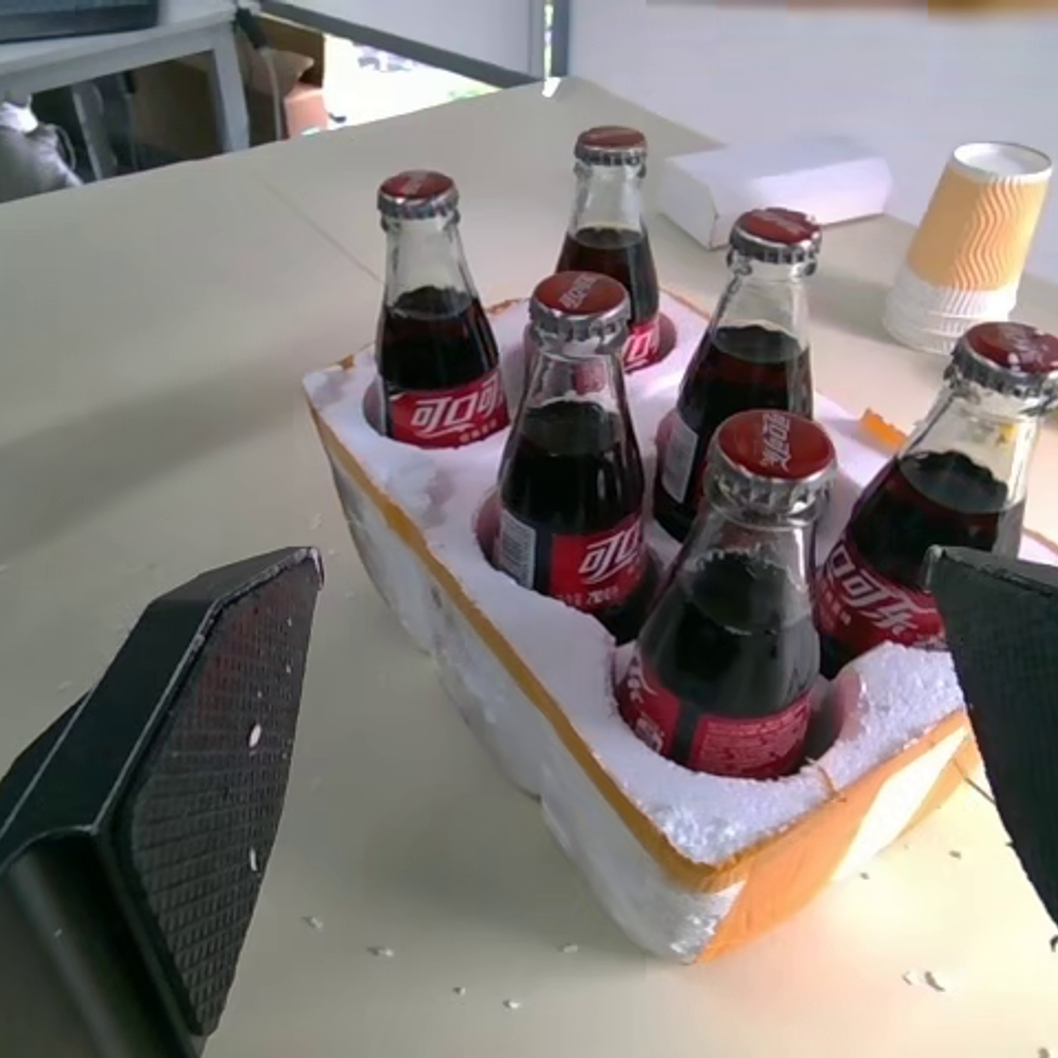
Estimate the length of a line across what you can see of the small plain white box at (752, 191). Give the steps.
Actual span ≈ 18.3 cm
Edges: (660, 206), (889, 169)
Span in pixels = sqrt((889 - 660)^2 + (206 - 169)^2) = 232 px
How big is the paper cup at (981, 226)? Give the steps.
Actual span ≈ 13.1 cm
Edges: (929, 351), (1016, 144)
Span in pixels = sqrt((1016 - 929)^2 + (351 - 144)^2) = 225 px
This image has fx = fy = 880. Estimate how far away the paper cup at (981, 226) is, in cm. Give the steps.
Depth = focal length * actual span / span in pixels = 880 * 13.1 / 225 = 51.2 cm
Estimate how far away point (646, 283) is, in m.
0.356
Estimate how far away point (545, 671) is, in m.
0.239
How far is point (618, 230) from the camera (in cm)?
34.0
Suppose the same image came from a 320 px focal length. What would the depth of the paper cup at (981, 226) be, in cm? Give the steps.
Depth = focal length * actual span / span in pixels = 320 * 13.1 / 225 = 18.6 cm
